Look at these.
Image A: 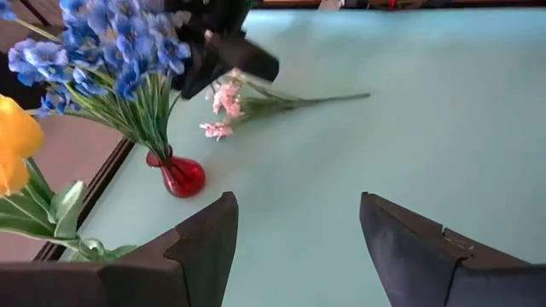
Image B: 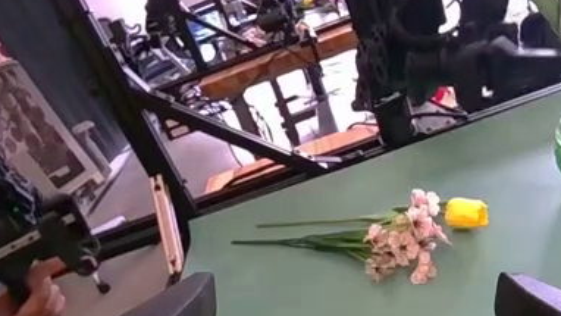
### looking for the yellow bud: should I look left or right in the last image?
Right.

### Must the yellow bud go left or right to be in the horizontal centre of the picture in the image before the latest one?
Right.

